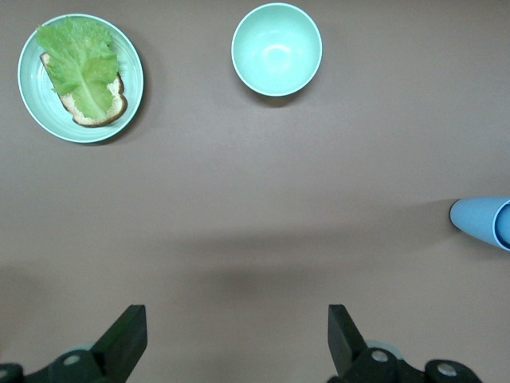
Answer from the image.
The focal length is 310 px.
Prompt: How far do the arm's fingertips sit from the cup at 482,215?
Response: approx. 438 millimeters

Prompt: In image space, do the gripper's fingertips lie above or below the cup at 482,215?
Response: below

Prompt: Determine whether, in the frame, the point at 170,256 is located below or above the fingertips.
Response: above

